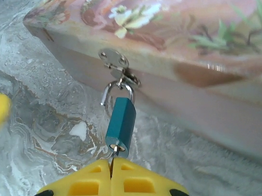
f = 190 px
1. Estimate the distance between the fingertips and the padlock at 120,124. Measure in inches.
about 0.9 in
